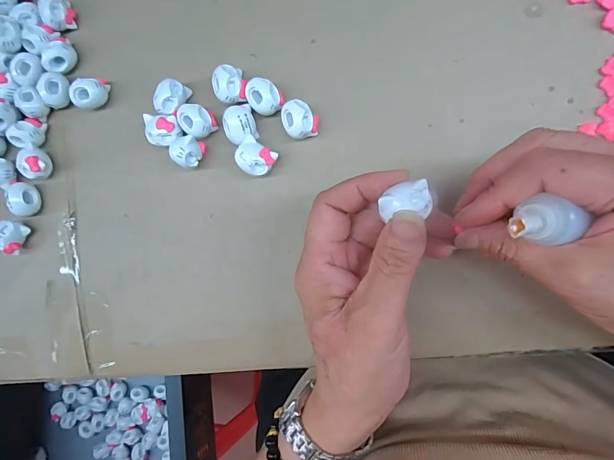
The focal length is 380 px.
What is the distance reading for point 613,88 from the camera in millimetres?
230

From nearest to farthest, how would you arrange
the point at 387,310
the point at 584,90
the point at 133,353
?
the point at 387,310
the point at 584,90
the point at 133,353

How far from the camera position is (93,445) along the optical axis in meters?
0.55

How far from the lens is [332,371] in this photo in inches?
7.45

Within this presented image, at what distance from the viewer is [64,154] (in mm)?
299

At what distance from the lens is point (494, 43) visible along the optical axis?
0.817 feet

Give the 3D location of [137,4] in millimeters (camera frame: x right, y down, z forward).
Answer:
(-133, -177, 295)

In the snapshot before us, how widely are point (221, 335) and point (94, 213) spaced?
0.452 ft

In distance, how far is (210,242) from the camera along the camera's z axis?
0.28 meters

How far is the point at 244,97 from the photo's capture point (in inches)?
10.34

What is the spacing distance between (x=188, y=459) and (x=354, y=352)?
34.9 cm

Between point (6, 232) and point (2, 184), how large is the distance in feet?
0.13

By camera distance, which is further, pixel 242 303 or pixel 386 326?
pixel 242 303

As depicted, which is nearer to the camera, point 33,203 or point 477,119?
point 477,119

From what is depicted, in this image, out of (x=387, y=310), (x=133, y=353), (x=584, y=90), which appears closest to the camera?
(x=387, y=310)

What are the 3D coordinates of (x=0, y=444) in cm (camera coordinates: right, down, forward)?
(-39.4, 27.5, 47.9)

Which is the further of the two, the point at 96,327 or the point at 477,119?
the point at 96,327

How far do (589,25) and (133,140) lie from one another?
1.039 feet

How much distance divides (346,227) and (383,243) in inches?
0.99

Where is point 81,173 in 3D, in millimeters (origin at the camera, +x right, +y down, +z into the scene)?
(-179, -45, 297)

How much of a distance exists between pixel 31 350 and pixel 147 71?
0.24 metres

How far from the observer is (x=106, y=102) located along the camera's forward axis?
28.8 cm

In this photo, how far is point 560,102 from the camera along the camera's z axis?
0.781 ft
